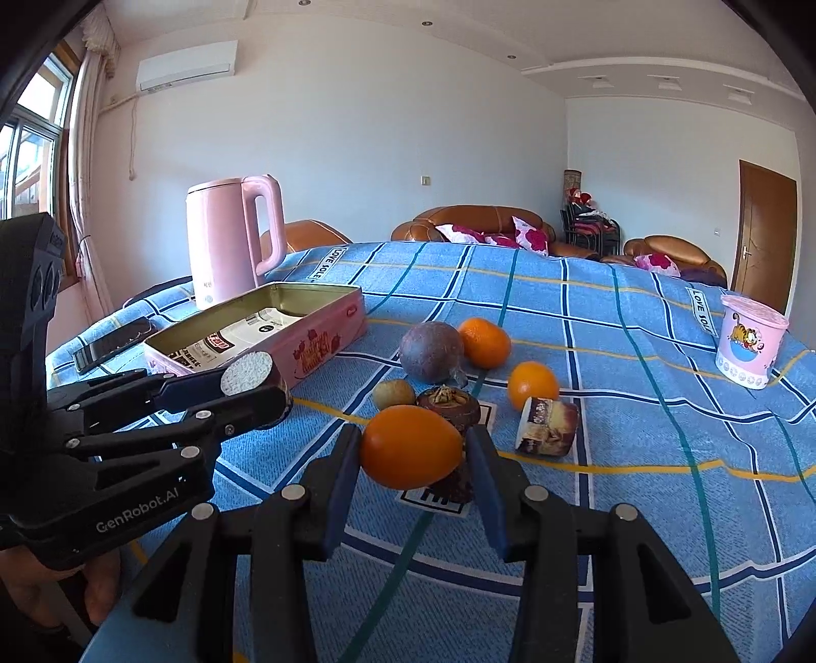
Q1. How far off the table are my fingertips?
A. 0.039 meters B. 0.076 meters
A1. A

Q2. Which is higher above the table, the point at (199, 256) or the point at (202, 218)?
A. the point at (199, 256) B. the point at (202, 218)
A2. B

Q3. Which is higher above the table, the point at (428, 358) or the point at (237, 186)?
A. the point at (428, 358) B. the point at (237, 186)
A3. B

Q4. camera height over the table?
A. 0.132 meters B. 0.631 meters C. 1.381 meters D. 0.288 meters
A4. A

